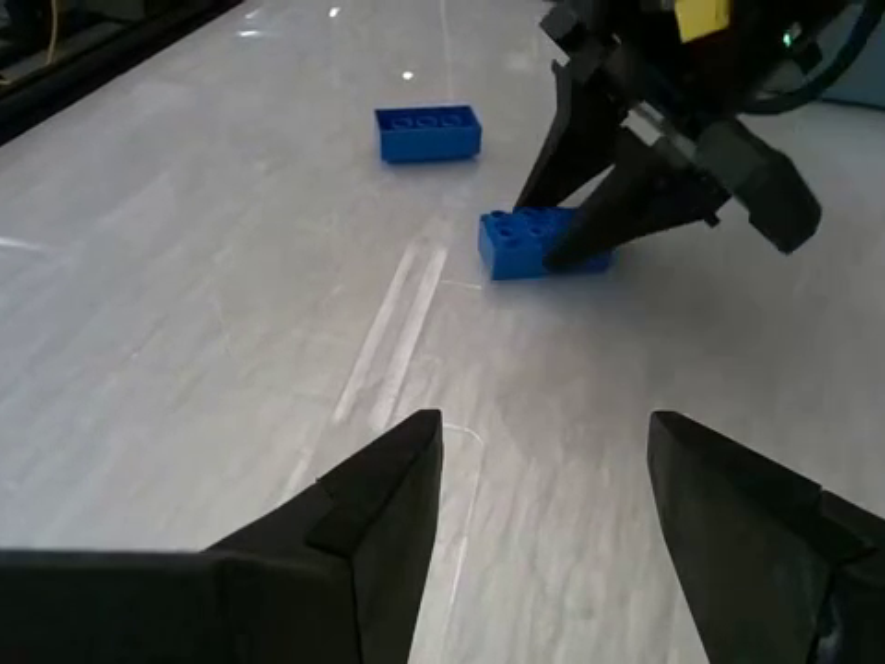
1. Width across the blue brick at (428,131), please.
A. 1.7cm
B. 3.4cm
B
2. What is the maximum extent of the blue brick at (428,131)?
A. 1.3cm
B. 2.9cm
C. 6.3cm
C
3. Quick one: depth of the blue brick at (428,131)?
A. 67.6cm
B. 123.4cm
C. 37.0cm
C
